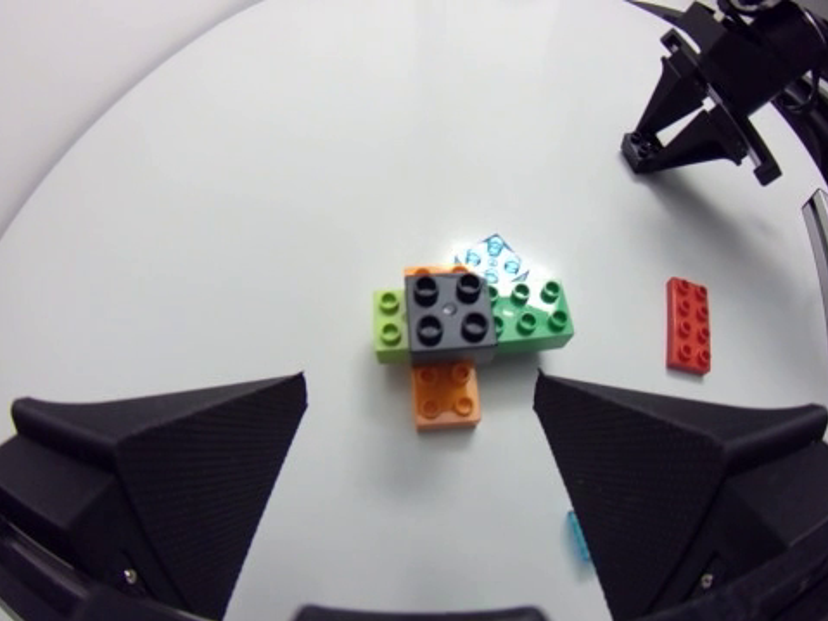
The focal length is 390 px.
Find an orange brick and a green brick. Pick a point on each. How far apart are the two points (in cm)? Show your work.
Orange brick: pixel (445, 383), depth ≈ 18.5 cm
Green brick: pixel (391, 327), depth ≈ 18.2 cm
Offset across the image ≈ 3.7 cm
Depth offset = 18.5 - 18.2 = 0.3 cm
Distance = sqrt(offset across the image^2 + depth offset^2) = sqrt(3.7^2 + 0.3^2) = 3.7 cm
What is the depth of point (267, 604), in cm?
14.0
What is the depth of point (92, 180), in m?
0.304
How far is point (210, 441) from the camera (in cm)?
6.1
